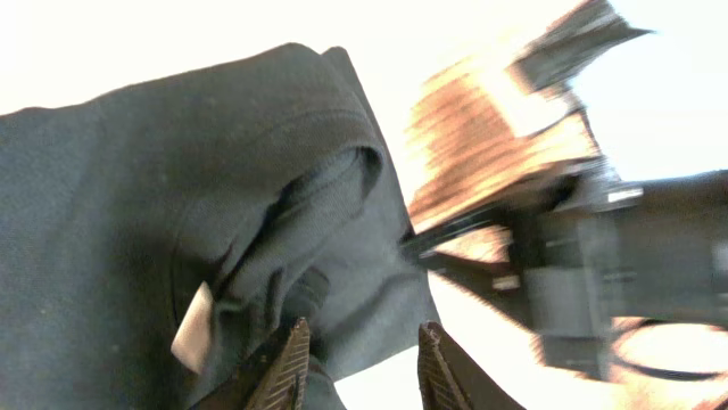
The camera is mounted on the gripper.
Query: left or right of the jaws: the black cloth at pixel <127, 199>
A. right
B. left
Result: B
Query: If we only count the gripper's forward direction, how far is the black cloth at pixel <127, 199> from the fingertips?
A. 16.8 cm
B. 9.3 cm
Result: B
